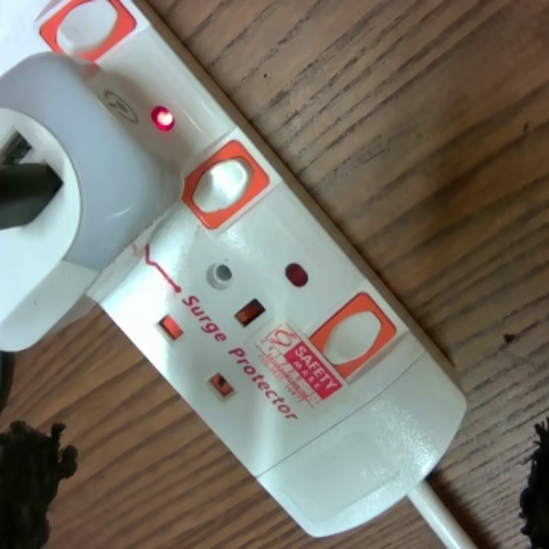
Give the vertical distance between the gripper's pointing direction and the small red light @ (165, 121) in the hand-mounted camera view. In metres, please. No need to be exact.
0.05 m up

Checking: how far is the small red light @ (165, 121) from my camera right now in metres? No need to be exact.
about 0.13 m

To get my fingers lined up with the small red light @ (165, 121), which way and how far do I move sideways in metres? No need to be exact.
0.04 m to the left

